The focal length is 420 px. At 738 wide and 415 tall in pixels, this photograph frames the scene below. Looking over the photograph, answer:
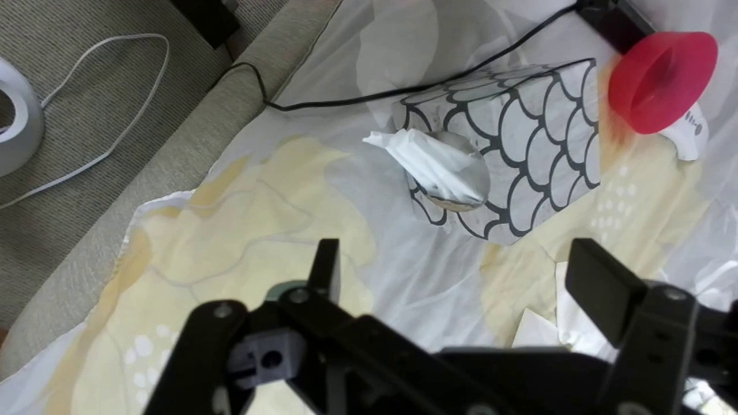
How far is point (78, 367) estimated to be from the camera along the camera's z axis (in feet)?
1.341

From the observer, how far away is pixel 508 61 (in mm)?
412

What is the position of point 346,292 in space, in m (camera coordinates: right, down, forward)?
(-0.023, 0.077, 0.387)

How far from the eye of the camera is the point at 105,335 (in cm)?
38.3

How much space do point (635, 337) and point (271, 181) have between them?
34.5cm

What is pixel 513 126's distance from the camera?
297 mm

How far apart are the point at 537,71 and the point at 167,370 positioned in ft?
1.063

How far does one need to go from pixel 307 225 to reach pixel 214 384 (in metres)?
0.294

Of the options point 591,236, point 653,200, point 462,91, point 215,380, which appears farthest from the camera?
point 653,200

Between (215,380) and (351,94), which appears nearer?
(215,380)

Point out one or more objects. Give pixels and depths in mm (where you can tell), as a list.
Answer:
- black cable [346, 101]
- white tissue [436, 162]: 308 mm
- napkin box [536, 138]: 312 mm

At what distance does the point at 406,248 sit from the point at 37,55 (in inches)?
32.43

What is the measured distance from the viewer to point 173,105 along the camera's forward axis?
88.8cm

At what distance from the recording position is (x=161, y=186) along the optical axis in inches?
22.88

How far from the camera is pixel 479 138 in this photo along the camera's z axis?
29.7 cm

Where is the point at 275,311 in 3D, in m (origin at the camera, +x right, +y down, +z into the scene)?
(-0.026, 0.028, 0.113)

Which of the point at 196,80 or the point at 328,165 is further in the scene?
the point at 196,80

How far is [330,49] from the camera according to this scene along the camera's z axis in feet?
1.583
